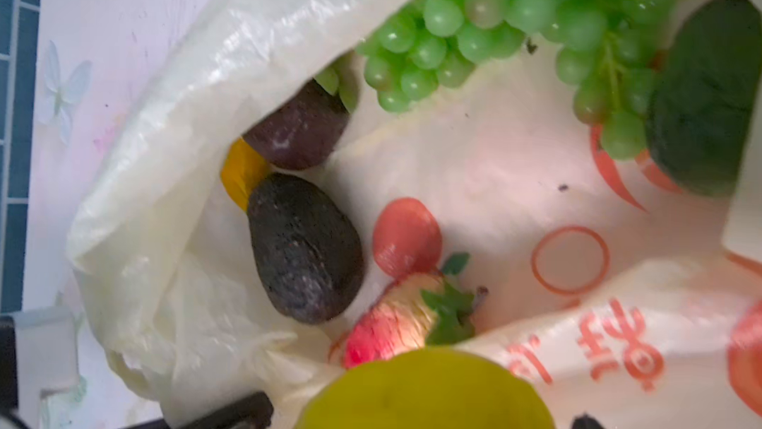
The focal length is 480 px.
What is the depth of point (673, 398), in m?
0.15
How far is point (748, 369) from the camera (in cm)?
13.9
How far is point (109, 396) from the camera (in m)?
0.42
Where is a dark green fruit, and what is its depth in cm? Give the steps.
Location: (305, 237)
Edges: (290, 175), (324, 321)
Size in pixels = sqrt((324 - 290)^2 + (321 - 175)^2) = 150 px
Real size: about 7.8 cm
Depth = focal length * real size / size in pixels = 480 * 7.8 / 150 = 25.0 cm
